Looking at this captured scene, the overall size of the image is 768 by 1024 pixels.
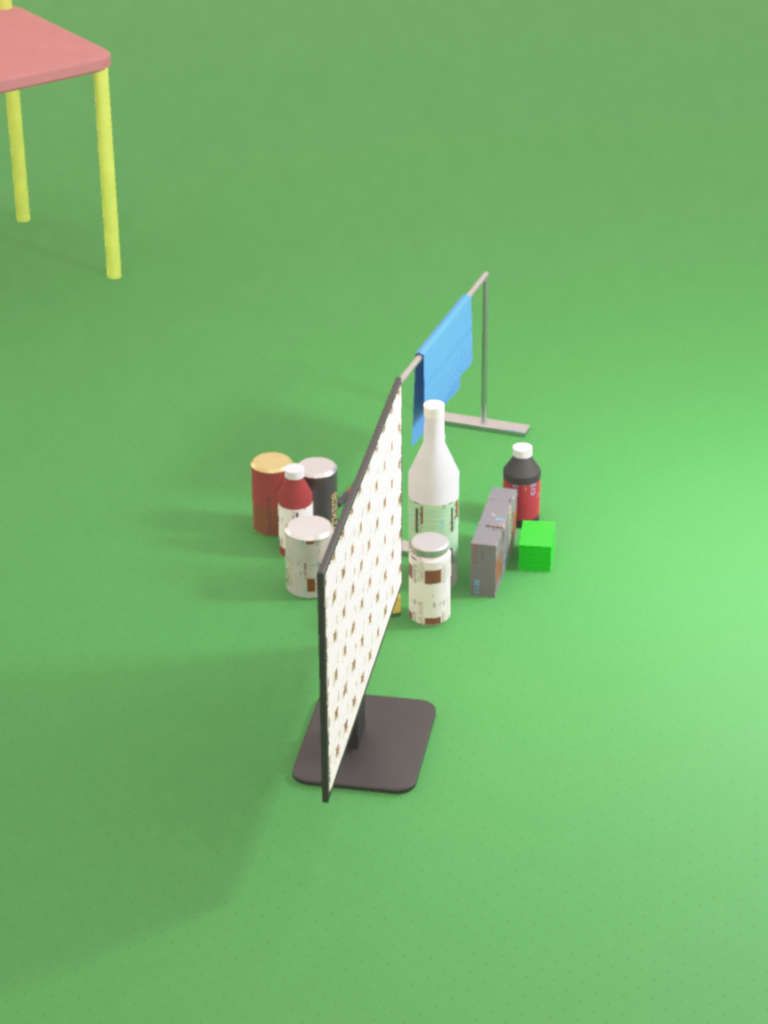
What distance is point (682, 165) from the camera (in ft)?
16.868

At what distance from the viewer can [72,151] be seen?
524.1cm

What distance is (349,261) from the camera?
4669 mm

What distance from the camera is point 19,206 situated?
4.848 metres

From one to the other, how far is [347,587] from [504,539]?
690 mm

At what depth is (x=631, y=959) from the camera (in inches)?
109.16

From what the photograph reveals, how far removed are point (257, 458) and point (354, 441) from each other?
0.352m

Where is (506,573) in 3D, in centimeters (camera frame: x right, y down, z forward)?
(19.1, 9.6, 357.5)

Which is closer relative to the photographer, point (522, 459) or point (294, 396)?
point (522, 459)

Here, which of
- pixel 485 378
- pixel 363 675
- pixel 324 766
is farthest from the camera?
pixel 485 378

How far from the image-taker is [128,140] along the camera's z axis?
5.303 meters

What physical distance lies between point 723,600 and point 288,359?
3.651 ft

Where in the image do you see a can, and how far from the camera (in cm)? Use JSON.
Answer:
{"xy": [305, 553], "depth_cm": 346.7}

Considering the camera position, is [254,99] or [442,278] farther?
[254,99]

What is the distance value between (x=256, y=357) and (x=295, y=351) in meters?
0.076

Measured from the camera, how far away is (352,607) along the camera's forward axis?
2946 millimetres

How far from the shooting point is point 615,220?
4.856 m

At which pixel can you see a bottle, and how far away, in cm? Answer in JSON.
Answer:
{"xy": [524, 483], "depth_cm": 365.9}

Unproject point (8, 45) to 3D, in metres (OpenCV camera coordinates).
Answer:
(-0.726, -0.902, 4.434)
